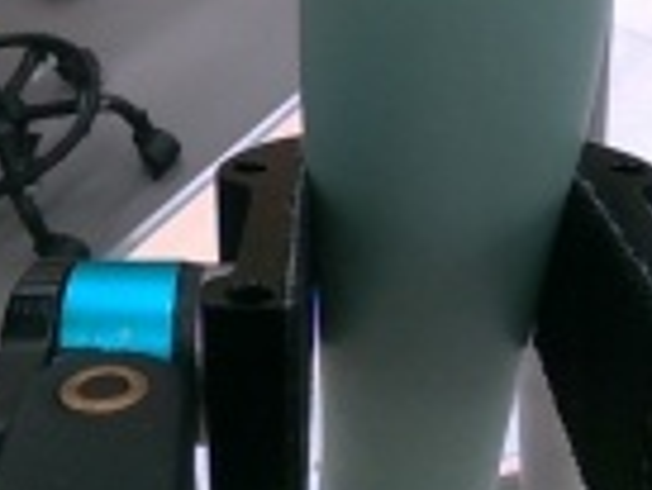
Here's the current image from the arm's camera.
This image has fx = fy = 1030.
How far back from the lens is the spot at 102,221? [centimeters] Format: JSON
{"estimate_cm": 142.1}
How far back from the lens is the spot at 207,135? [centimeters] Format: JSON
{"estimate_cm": 148.5}
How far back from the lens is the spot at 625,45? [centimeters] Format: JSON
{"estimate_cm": 59.9}
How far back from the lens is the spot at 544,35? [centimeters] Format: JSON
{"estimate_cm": 8.3}
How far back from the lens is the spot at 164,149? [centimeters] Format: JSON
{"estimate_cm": 145.5}
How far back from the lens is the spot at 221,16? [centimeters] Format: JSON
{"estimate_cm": 165.3}
